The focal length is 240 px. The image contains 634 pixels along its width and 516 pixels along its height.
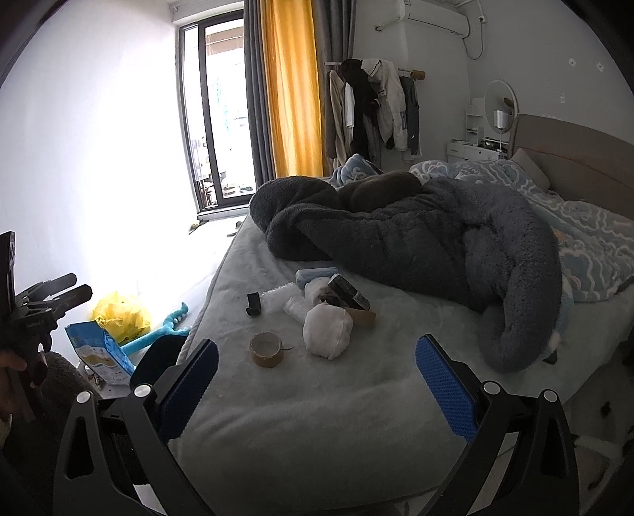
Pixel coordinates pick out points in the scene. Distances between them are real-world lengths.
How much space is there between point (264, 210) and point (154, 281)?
126.9cm

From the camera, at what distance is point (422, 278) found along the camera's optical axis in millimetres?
414

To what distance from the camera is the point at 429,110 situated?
6.115 ft

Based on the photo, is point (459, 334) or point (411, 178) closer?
point (459, 334)

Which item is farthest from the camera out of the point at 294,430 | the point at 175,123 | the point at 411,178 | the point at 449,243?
the point at 175,123

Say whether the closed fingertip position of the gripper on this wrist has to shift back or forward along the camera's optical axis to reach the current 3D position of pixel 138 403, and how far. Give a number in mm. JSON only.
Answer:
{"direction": "back", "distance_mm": 76}

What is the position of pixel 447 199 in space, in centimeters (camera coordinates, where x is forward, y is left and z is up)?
(47.8, -29.5, 15.5)

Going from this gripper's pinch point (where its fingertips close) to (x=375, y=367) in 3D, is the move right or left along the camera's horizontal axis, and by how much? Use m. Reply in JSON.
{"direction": "right", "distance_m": 0.075}

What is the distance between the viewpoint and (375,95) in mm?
1569

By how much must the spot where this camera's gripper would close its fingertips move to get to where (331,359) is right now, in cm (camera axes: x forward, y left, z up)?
(17.2, -1.7, -8.2)

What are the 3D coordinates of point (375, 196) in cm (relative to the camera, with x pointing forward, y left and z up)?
(58.1, -14.6, 18.0)

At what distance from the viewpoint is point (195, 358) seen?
8.7 centimetres

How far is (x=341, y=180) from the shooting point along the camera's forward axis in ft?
2.779

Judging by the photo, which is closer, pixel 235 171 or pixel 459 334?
pixel 459 334

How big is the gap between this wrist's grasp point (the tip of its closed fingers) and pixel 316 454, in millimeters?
166

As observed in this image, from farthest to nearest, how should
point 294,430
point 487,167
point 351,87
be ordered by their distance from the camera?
1. point 351,87
2. point 487,167
3. point 294,430

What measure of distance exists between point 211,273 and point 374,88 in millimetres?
1919

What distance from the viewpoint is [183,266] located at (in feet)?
5.037

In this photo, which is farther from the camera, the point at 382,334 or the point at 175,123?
the point at 175,123

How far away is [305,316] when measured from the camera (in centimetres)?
33.4

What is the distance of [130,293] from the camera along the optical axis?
116.9cm

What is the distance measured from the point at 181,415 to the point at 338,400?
220 millimetres

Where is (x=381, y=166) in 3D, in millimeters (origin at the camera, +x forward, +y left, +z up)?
(2178, -629, 986)

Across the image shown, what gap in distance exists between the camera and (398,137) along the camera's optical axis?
1.844m

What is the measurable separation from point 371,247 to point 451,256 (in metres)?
0.158

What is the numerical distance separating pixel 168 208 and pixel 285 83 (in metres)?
1.436

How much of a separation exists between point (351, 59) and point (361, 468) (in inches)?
92.05
